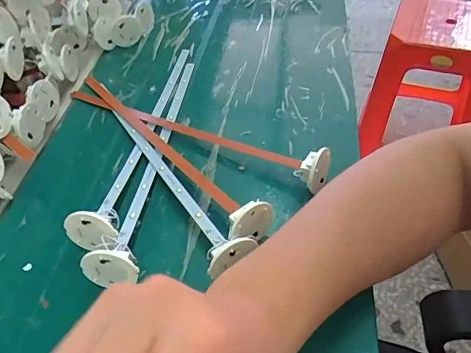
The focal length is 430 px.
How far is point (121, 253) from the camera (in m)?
0.372
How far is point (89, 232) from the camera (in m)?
0.394
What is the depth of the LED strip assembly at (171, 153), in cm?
38.9
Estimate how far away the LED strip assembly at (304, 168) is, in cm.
40.3
